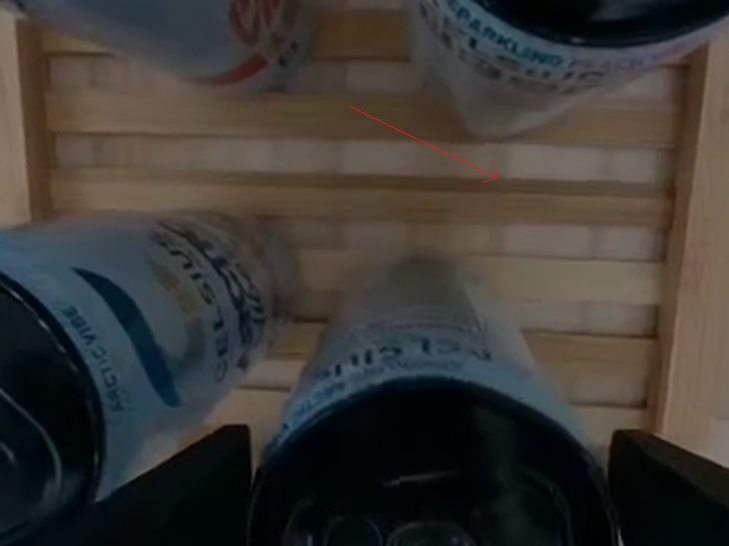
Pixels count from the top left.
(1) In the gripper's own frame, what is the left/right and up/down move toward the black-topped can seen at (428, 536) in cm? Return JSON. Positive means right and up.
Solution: {"right_cm": -0.4, "up_cm": -0.5}
